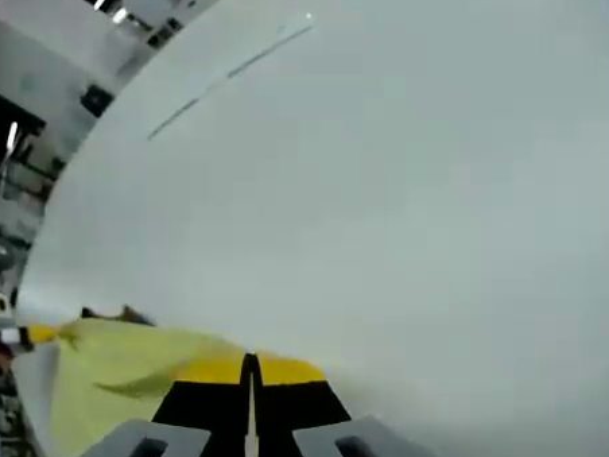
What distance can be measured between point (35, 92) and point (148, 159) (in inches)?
122.98

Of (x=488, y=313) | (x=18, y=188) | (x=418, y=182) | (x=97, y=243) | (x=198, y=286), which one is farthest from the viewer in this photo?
(x=18, y=188)

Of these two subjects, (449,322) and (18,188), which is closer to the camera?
(449,322)

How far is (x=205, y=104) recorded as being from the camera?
1.002ft

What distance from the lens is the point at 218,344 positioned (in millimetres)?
152

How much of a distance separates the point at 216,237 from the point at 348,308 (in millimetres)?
111

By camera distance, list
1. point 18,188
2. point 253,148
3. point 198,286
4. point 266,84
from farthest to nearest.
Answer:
1. point 18,188
2. point 266,84
3. point 253,148
4. point 198,286

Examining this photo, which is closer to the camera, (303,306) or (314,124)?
(303,306)

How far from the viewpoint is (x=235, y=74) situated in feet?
0.965

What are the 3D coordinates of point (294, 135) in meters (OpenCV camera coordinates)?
(-0.006, -0.065, 0.193)

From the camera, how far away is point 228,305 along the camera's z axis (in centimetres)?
16.4

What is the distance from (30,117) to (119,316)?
363.3cm

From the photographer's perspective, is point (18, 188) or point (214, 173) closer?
point (214, 173)

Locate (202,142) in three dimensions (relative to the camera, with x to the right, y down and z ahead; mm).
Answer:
(-100, -88, 267)

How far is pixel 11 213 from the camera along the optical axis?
306.7 centimetres

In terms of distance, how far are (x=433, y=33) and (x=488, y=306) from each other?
0.597 ft

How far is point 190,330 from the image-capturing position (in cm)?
17.0

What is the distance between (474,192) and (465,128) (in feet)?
0.120

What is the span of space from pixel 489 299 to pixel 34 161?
581.8 centimetres

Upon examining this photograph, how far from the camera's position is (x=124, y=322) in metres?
0.204

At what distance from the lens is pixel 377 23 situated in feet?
0.634

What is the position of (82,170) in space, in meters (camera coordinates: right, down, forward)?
(-0.690, -0.190, 0.693)

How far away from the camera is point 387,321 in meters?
0.115
